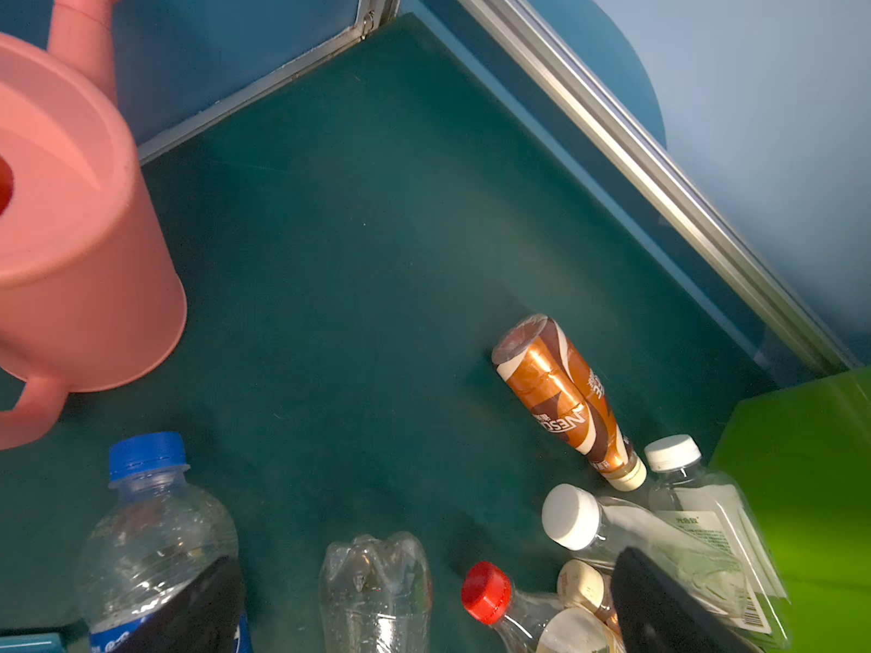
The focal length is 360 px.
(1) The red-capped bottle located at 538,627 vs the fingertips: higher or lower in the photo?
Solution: In the photo, the red-capped bottle located at 538,627 appears lower than the fingertips.
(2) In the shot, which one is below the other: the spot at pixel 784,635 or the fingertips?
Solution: In the shot, the spot at pixel 784,635 is below the fingertips.
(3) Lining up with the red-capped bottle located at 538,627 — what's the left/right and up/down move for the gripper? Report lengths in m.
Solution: Move the gripper 0.073 metres right and 0.148 metres down.
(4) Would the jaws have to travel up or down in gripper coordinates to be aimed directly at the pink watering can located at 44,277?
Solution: For pointing at the pink watering can located at 44,277, the required vertical shift in the gripper's own frame is up.
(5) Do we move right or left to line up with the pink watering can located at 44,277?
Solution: It's left for the pink watering can located at 44,277.
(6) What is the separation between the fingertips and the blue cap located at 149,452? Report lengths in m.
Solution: About 0.153 metres straight-line.
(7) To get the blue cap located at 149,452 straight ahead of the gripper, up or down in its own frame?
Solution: In the gripper frame, the vertical direction toward the blue cap located at 149,452 is down.
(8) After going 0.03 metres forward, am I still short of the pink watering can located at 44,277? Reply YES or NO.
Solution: YES
